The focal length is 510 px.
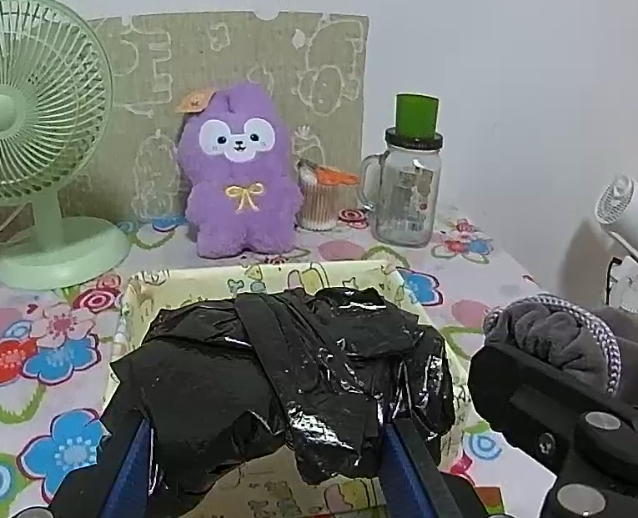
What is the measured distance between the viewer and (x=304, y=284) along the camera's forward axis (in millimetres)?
378

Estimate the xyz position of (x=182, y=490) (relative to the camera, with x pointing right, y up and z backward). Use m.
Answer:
(-0.028, -0.049, -0.098)

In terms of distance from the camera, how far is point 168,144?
2.182 ft

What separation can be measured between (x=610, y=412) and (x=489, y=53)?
754 millimetres

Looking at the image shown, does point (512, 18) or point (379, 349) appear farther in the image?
point (512, 18)

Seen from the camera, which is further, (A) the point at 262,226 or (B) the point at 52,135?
(A) the point at 262,226

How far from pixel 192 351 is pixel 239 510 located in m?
0.196

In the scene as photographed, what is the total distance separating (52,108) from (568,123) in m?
0.788

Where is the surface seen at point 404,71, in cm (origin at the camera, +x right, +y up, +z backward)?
(12.7, 27.0, -70.0)

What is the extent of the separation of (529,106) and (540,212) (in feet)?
0.642

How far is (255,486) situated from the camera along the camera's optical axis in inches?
10.11

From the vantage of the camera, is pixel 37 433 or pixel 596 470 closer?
pixel 596 470

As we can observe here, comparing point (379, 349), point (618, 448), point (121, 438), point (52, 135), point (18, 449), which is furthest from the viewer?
point (52, 135)

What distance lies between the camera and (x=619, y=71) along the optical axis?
78.2 cm

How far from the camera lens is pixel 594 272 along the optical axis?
962mm

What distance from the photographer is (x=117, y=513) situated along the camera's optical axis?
0.073m

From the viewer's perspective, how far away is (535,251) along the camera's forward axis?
89.7 cm

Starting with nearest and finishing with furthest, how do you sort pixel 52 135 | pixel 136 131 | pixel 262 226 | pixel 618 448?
pixel 618 448 → pixel 52 135 → pixel 262 226 → pixel 136 131

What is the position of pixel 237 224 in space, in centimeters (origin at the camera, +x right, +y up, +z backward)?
(-9.3, 3.9, -58.4)

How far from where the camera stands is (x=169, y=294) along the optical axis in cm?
35.6

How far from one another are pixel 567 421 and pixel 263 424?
0.205 feet

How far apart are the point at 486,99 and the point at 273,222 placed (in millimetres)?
408

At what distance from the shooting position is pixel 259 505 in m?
0.267
